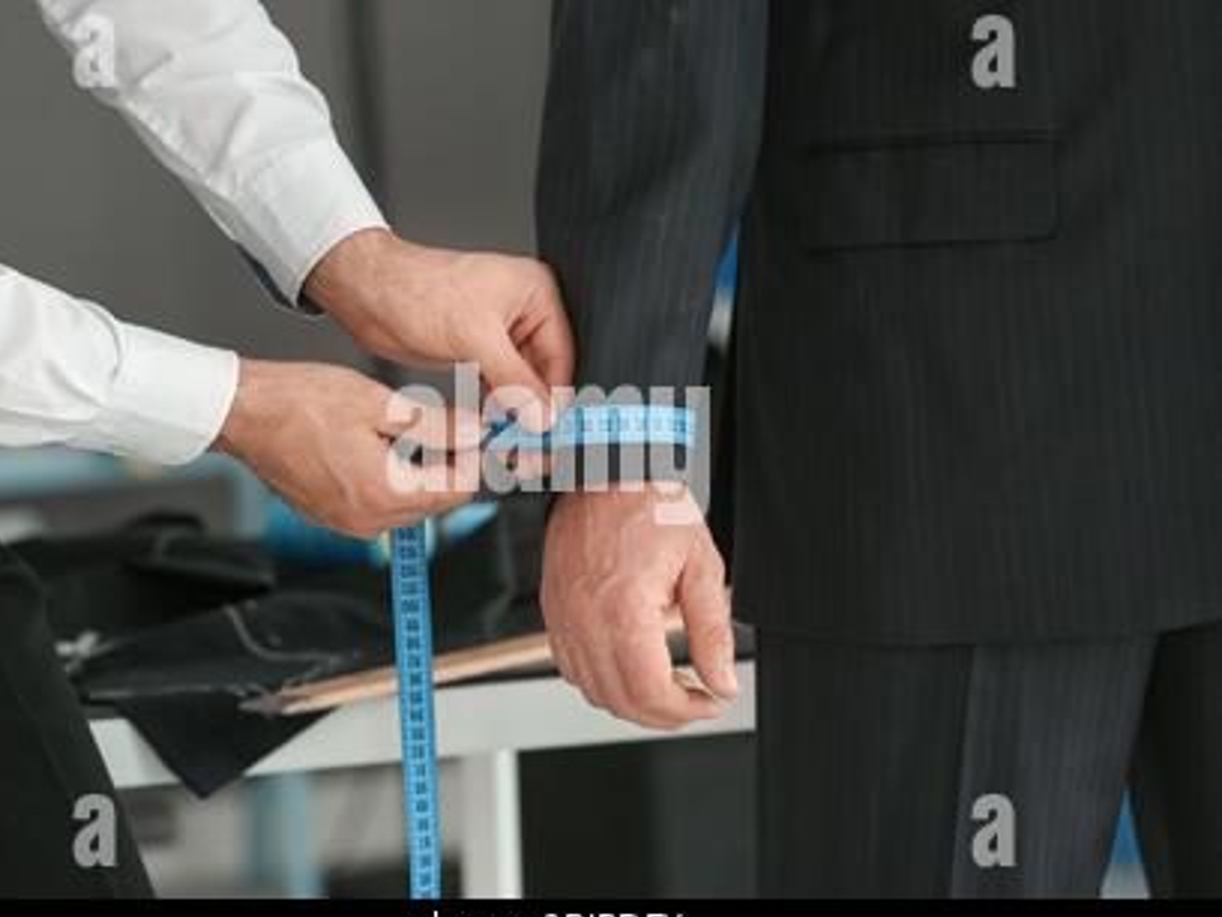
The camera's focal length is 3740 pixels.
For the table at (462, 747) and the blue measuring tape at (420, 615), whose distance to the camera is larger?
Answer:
table
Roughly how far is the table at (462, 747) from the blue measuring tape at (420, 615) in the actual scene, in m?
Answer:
0.693
